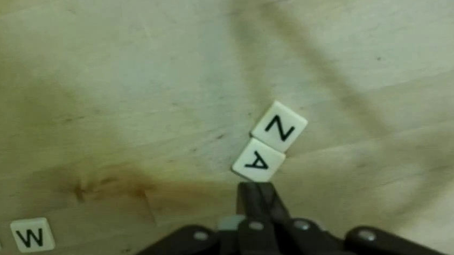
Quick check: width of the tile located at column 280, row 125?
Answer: 0.7 inches
